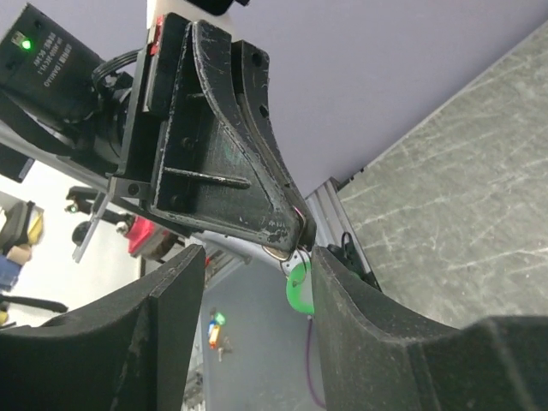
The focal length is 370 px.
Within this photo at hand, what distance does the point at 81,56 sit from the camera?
22.3 centimetres

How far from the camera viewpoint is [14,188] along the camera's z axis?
2.87 metres

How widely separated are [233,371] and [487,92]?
0.79 metres

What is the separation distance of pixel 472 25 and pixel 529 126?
231 mm

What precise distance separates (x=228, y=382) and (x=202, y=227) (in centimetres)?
76.7

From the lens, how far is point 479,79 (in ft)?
2.42

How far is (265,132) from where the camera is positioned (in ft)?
0.60

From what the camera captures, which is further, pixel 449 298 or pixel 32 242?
pixel 32 242

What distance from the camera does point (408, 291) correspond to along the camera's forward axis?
636 mm

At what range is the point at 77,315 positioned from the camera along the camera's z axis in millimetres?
76

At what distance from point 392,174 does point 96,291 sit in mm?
2655

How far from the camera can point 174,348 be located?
0.334 ft

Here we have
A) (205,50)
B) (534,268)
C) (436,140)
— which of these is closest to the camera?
(205,50)

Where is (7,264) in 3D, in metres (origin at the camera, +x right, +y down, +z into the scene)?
(-1.831, 0.402, 2.509)

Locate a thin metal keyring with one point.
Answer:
(276, 255)

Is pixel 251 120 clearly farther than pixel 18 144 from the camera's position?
No

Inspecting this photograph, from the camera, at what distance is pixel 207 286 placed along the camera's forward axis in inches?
42.18

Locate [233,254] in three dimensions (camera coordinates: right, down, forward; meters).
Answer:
(-0.107, 0.129, 0.973)
